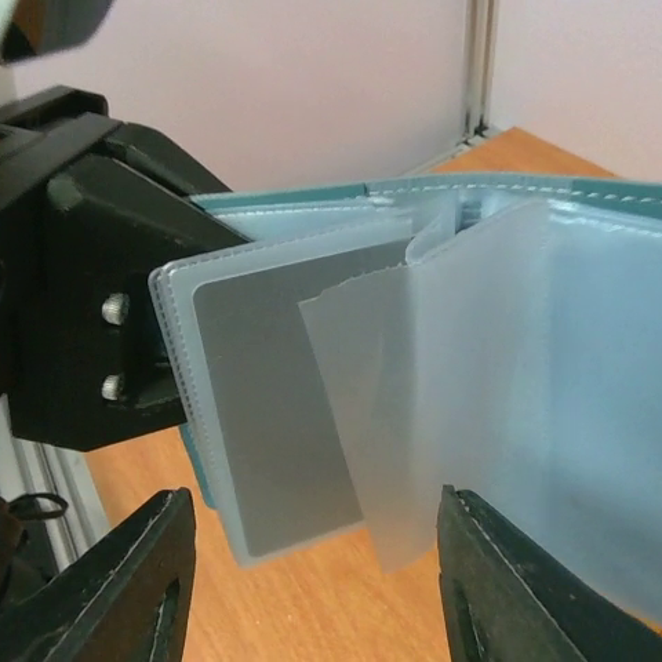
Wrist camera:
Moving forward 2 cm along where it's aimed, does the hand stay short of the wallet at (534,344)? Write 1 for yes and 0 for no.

1

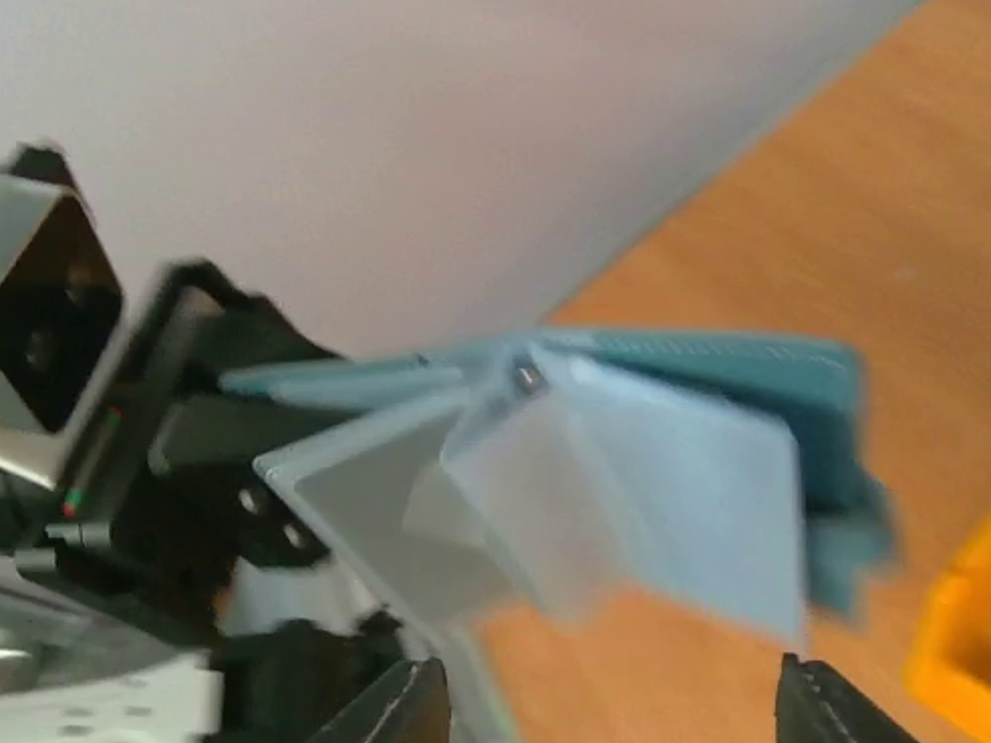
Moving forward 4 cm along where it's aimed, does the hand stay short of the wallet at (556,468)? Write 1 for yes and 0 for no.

1

